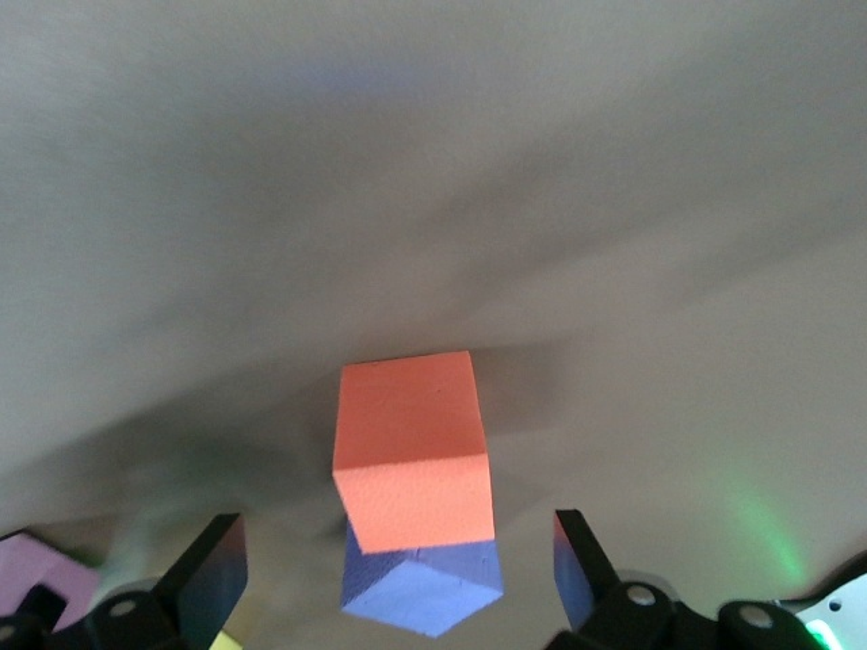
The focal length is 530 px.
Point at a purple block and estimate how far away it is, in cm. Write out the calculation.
Pixel: (420, 589)
Edges: (344, 576), (502, 593)
Apparent size = √((502 − 344)² + (593 − 576)²) = 159 px
Physical size ≈ 8.3 cm
Distance = focal length × physical size / apparent size = 530 × 8.3 / 159 = 27.7 cm
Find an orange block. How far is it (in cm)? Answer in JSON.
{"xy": [411, 452], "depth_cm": 19.9}
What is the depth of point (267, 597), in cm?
37.1
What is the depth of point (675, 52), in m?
0.17
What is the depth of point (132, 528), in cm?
31.3
